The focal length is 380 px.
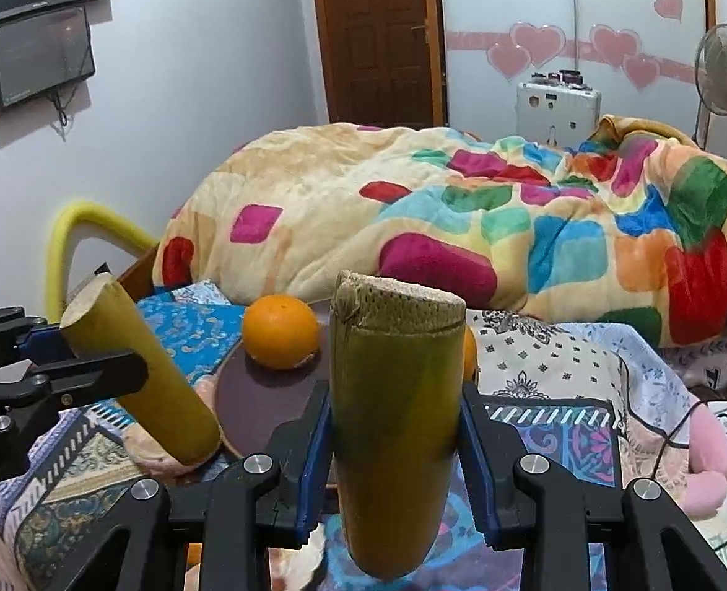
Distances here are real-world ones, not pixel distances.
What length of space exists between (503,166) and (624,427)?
0.765m

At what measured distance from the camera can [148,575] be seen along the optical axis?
0.044 m

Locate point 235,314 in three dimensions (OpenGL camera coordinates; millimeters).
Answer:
(-136, -20, -389)

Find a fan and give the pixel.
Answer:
(724,69)

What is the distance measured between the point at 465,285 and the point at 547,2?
1.808 metres

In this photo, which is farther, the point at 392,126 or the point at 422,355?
the point at 392,126

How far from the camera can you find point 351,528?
11.1 cm

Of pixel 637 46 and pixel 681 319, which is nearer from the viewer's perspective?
pixel 681 319

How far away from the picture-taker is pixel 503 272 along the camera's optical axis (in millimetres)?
467

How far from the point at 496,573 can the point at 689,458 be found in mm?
345

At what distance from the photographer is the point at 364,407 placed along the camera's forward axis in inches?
3.46

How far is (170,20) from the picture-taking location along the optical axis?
1.209 metres

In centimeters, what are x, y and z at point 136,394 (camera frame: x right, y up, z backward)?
(-10.3, -4.4, -14.8)

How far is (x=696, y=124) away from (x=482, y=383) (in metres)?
1.990

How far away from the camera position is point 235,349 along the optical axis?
0.305m

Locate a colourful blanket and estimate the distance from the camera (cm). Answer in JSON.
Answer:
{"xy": [496, 223], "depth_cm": 53.8}

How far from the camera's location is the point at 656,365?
13.85 inches

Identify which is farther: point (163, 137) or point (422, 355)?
point (163, 137)

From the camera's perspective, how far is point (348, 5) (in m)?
2.076
